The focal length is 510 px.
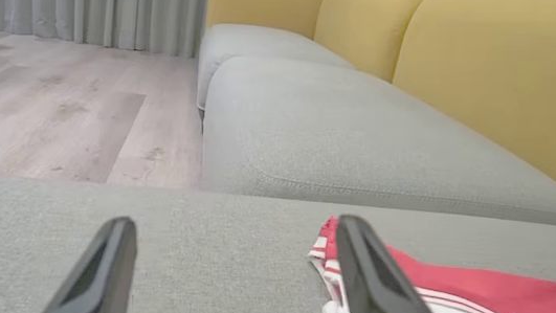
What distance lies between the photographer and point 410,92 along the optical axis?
5.260ft

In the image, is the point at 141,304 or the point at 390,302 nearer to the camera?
the point at 390,302

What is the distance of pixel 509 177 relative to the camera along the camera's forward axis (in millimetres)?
803

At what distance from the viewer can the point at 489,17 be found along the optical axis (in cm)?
126.2

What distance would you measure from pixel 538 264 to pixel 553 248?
0.059 meters

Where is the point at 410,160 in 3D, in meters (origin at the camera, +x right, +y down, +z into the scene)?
(0.194, 0.007, 0.774)

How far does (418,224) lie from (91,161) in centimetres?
122.4

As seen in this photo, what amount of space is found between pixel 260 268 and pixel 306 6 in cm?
262.8

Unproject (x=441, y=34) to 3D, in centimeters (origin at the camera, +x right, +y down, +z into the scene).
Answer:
(44.9, -33.8, 148.2)

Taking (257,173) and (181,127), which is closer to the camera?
(257,173)

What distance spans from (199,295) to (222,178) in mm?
488

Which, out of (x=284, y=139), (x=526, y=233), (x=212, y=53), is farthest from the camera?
(x=212, y=53)

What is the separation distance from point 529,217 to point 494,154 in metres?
0.182

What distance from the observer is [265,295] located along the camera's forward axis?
32.0cm

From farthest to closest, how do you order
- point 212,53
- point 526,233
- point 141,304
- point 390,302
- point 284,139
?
point 212,53 > point 284,139 > point 526,233 > point 141,304 > point 390,302

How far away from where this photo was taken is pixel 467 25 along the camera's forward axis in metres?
1.345

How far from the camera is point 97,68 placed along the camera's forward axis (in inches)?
110.52

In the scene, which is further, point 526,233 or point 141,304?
point 526,233

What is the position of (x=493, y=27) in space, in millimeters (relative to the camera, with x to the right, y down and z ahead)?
(491, -294, 1231)

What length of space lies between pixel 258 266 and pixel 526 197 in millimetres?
548

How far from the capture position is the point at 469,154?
856mm

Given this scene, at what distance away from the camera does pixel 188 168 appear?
158.6 centimetres

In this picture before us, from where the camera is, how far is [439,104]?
1417mm
